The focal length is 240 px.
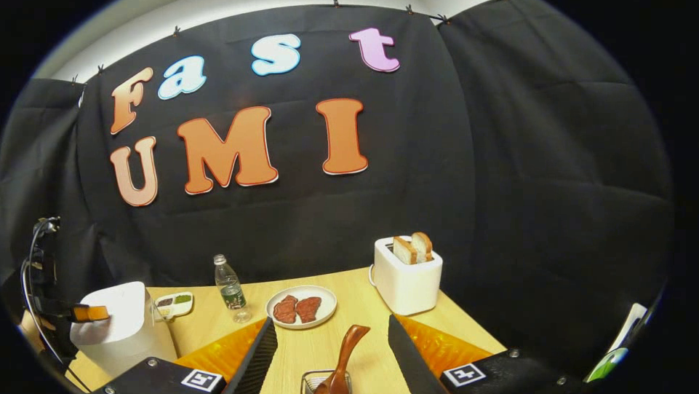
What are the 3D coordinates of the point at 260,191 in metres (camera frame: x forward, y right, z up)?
(0.725, -0.294, 0.026)

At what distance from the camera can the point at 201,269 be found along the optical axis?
71.5 cm

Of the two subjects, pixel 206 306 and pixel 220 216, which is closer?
pixel 206 306

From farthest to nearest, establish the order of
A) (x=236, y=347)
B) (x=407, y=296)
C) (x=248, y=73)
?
(x=248, y=73)
(x=407, y=296)
(x=236, y=347)

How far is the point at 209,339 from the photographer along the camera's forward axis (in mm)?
398

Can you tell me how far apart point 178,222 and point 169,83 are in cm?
64.1

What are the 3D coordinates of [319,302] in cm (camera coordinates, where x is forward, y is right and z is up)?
(55.8, -7.6, -32.0)

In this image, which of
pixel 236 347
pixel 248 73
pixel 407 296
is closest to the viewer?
pixel 236 347

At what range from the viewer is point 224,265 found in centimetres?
47.2

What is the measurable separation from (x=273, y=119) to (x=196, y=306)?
0.747m

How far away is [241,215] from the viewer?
72.3cm

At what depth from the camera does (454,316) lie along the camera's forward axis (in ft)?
1.457

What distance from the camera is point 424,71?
0.783 metres

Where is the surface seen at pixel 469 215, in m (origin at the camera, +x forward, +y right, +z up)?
(0.866, 0.498, -0.077)

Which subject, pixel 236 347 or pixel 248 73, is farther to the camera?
pixel 248 73

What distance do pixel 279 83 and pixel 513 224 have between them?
984 mm

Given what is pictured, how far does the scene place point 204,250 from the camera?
2.330 ft

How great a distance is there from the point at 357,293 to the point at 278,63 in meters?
0.905

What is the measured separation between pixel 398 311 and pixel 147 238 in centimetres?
96.2

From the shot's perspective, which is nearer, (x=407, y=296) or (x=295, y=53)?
(x=407, y=296)

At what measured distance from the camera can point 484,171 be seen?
794 mm

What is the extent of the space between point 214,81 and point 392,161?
28.75 inches

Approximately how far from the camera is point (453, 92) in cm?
81.6
